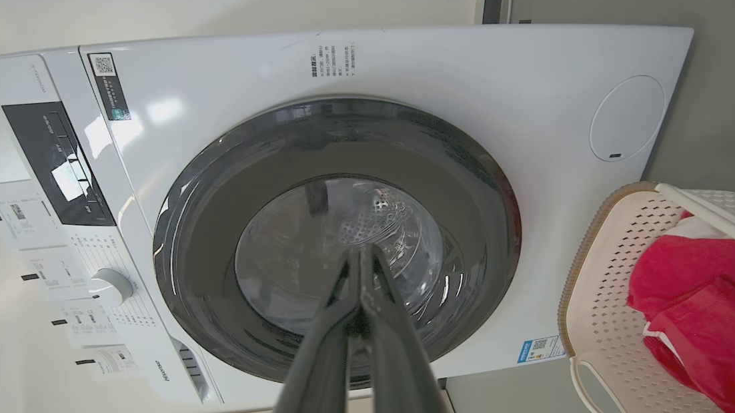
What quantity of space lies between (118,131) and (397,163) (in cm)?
33.4

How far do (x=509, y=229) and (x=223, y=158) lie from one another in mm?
376

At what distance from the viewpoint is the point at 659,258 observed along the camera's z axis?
0.416 metres

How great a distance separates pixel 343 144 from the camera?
37.5 centimetres

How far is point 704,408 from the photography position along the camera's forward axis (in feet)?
1.338

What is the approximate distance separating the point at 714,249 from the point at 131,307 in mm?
800

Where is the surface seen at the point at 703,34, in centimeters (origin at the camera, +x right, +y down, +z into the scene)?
(44.2, -22.7, 43.4)

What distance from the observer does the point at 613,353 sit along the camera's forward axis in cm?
47.7

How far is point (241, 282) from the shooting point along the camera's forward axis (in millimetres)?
477

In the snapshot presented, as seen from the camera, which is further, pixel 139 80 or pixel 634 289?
pixel 634 289

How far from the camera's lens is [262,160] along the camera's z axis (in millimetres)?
367

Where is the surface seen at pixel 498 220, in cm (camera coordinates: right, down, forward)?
(17.6, 2.0, 44.6)

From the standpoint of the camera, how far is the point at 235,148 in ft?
1.166

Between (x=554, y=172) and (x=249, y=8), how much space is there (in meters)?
0.751

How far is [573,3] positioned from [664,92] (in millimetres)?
313

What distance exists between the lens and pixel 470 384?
4.455ft

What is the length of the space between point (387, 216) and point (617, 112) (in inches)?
14.00

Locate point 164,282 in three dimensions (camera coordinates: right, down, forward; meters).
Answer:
(-0.274, 0.103, 0.424)

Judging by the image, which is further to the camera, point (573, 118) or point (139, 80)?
point (573, 118)

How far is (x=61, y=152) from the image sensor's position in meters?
0.394
